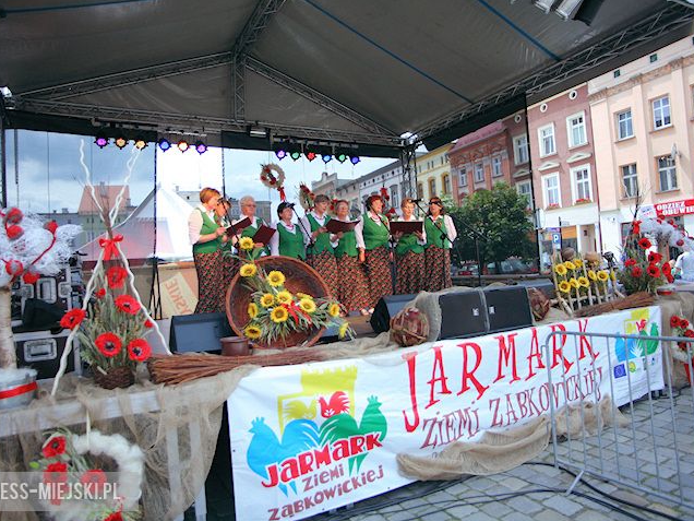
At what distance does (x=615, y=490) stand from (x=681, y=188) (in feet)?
59.8

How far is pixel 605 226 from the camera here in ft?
65.1

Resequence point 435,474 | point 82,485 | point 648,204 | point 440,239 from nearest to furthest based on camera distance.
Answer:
point 82,485
point 435,474
point 440,239
point 648,204

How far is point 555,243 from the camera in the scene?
19.1 meters

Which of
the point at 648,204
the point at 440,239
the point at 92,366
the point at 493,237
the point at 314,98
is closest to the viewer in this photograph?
the point at 92,366

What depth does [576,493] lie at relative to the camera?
2323 millimetres

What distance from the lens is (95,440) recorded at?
5.57 ft

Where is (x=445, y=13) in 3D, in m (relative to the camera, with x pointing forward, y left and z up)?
(4.57, -0.99, 2.49)

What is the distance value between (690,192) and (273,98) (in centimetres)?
1635

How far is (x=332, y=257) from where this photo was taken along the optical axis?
449 cm

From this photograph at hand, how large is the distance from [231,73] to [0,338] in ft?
17.5

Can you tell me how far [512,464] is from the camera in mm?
2640

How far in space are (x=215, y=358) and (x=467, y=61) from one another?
4625mm

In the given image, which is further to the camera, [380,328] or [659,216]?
[659,216]

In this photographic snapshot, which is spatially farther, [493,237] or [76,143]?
[493,237]

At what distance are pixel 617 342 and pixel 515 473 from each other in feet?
4.93

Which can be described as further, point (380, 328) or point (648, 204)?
point (648, 204)

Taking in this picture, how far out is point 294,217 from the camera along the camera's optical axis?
15.0 feet

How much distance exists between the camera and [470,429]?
2.66m

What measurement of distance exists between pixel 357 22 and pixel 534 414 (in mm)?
4253

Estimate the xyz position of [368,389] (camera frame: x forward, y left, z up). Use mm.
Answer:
(2358, -109, -674)

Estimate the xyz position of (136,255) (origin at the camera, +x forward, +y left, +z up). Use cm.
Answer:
(591, 281, 7)

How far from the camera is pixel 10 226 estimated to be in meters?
1.76
